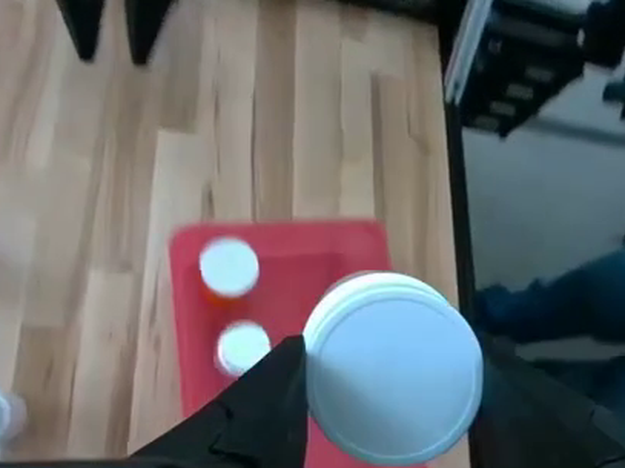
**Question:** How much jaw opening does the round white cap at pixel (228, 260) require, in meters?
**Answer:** 0.045 meters

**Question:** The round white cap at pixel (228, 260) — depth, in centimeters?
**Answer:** 39.7 centimeters

